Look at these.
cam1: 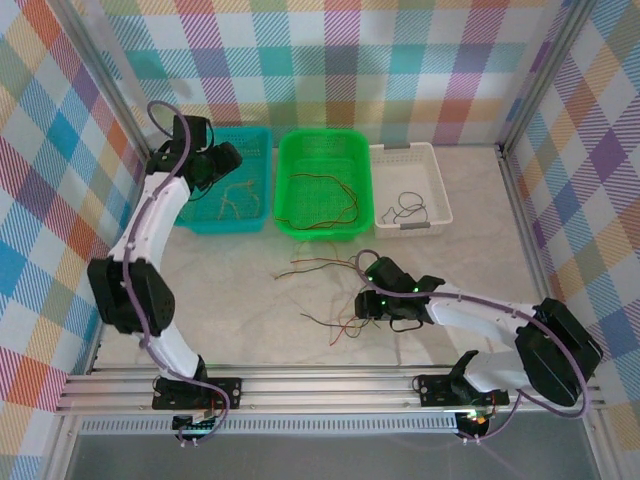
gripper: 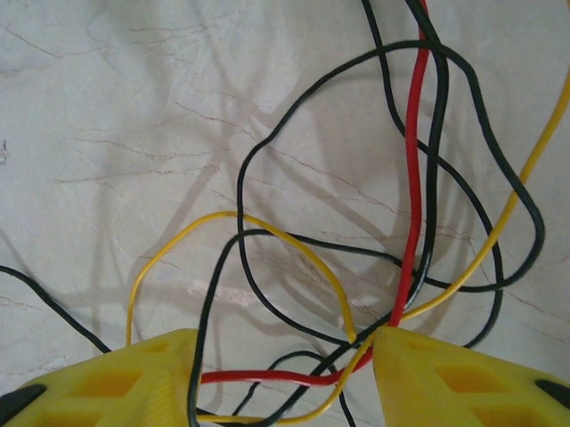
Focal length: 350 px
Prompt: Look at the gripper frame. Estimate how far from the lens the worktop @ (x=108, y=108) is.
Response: 13.3 cm

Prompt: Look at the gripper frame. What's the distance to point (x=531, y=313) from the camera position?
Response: 9.7 cm

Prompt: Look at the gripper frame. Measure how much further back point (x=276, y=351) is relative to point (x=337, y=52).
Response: 2.1 cm

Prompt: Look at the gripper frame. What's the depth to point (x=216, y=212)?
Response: 12.5 cm

